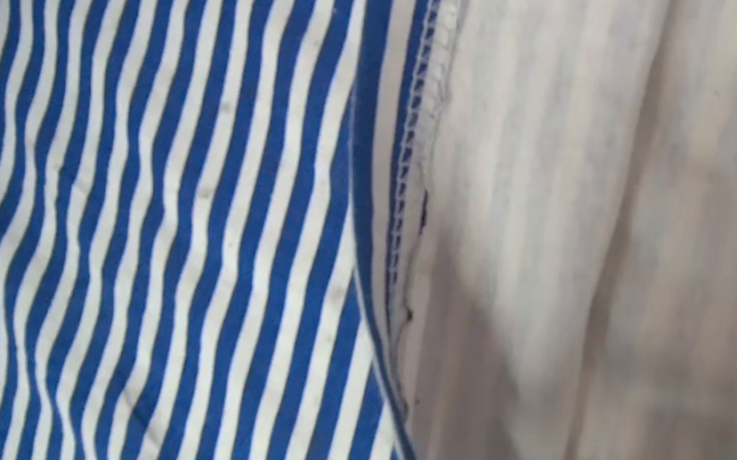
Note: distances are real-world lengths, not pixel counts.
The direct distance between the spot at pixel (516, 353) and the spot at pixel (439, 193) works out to 33 millimetres.
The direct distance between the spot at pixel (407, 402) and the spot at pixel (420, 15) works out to 74 millimetres.
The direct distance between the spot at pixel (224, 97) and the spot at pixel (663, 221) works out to 98 millimetres.
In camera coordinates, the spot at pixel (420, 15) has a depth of 120 millimetres.
